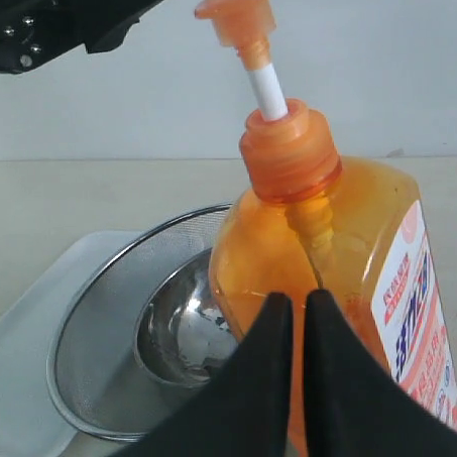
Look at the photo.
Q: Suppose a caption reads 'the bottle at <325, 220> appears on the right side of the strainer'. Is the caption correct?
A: yes
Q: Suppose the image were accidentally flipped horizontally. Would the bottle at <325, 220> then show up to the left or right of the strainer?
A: left
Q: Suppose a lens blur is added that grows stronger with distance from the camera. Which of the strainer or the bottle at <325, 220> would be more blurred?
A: the strainer
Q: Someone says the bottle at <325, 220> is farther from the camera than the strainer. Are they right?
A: no
